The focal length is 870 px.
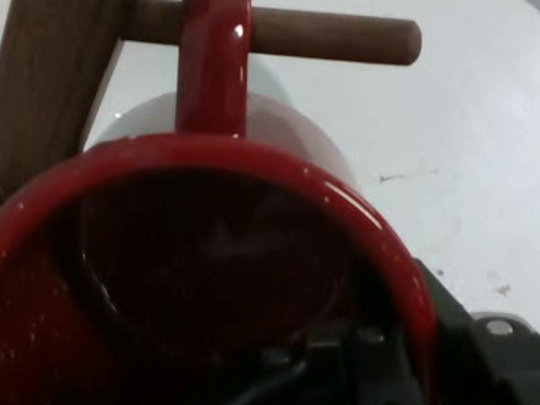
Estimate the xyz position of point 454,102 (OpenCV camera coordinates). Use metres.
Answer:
(0.139, -0.075, 0.657)

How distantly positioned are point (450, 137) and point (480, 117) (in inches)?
1.70

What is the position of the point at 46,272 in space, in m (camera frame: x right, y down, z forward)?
(-0.052, 0.016, 0.202)

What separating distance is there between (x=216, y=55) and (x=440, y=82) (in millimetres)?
520

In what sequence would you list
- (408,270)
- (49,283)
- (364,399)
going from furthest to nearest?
(49,283) > (408,270) > (364,399)

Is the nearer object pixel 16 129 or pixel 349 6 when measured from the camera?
pixel 16 129

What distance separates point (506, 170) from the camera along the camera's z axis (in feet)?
2.098

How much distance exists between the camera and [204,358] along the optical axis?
22.7 cm

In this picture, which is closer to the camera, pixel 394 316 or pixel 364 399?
pixel 364 399

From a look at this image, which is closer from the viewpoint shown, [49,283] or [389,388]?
[389,388]

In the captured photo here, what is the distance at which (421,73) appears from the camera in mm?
660

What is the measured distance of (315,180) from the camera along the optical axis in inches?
5.94

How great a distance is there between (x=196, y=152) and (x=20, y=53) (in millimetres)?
63

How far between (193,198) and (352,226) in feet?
0.235

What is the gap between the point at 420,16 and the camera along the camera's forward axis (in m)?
0.699

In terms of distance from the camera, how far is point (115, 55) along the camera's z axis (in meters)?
0.193

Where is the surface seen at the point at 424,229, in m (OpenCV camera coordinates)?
(0.101, 0.017, 0.572)

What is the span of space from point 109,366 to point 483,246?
1.363 feet

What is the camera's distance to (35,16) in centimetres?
18.1

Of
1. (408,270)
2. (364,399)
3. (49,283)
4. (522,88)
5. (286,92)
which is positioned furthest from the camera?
(522,88)

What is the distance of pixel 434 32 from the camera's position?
0.694m

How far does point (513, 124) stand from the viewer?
2.209 feet

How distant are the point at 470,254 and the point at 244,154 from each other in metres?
0.451
